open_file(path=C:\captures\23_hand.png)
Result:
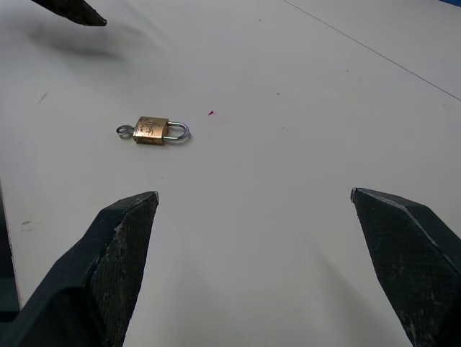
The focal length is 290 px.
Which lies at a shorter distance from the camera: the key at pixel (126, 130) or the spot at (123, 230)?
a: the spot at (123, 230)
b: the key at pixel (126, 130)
a
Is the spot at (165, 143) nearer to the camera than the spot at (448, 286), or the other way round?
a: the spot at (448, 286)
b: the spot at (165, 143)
a
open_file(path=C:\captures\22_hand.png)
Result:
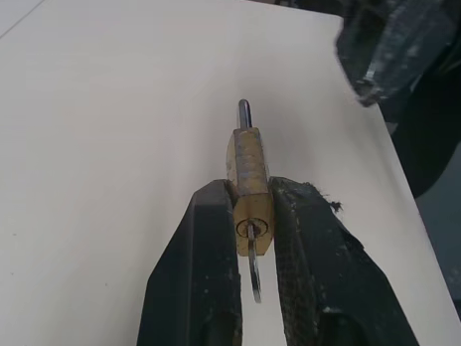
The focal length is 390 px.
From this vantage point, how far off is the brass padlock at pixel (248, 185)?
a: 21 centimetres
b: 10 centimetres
b
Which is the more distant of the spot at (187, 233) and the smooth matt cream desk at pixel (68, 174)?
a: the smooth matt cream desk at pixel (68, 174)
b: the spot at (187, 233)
a
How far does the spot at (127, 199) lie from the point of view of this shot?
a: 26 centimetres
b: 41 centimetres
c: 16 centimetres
a
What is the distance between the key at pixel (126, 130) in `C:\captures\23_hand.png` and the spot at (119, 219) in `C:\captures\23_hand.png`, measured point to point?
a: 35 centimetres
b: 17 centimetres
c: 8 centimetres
b
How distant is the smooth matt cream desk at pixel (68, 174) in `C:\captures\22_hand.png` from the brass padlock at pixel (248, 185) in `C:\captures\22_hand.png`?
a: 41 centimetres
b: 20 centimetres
b
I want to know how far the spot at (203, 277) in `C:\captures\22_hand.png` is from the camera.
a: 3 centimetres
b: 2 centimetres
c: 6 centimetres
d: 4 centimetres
c
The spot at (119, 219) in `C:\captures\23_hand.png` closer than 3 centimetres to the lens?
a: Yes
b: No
b
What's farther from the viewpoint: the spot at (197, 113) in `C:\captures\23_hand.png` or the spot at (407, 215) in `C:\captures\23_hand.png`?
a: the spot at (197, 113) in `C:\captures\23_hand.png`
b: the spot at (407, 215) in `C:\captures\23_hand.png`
a
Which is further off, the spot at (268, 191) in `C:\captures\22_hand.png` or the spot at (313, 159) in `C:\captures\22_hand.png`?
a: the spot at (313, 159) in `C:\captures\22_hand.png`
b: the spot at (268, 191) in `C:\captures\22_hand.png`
a
